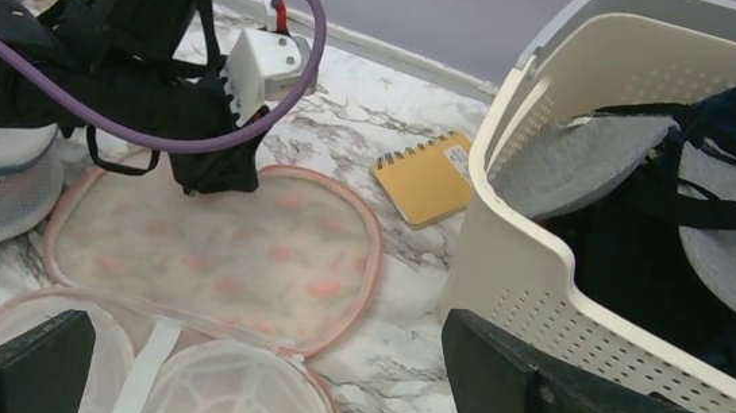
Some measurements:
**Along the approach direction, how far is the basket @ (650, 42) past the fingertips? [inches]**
~12.4 in

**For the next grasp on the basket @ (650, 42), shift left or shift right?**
right

